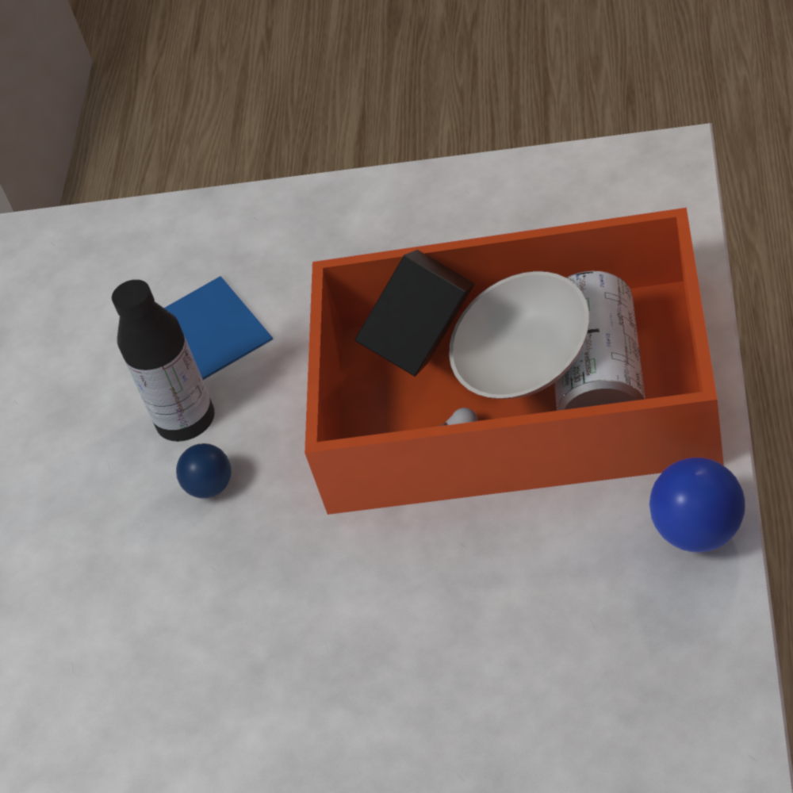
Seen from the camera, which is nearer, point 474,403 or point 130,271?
point 474,403

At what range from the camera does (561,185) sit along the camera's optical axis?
156.6 cm

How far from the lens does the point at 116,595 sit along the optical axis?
4.478ft

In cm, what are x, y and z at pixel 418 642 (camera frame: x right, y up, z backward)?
(1.5, -17.5, -128.3)

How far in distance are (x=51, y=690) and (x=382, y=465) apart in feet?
0.957

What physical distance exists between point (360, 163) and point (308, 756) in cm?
185.4

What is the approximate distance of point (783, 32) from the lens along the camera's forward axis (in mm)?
2990

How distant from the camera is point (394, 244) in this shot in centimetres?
155.8

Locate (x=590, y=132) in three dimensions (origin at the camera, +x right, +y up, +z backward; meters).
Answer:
(0.314, 0.428, -2.923)

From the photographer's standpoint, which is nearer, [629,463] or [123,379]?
[629,463]

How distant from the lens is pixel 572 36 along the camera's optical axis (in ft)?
10.151

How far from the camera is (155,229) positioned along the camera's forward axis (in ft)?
5.358

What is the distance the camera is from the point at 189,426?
1445mm

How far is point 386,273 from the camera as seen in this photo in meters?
1.451

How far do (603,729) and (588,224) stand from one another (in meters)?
0.417

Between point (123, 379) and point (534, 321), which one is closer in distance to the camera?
point (534, 321)

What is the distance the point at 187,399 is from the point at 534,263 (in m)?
0.297
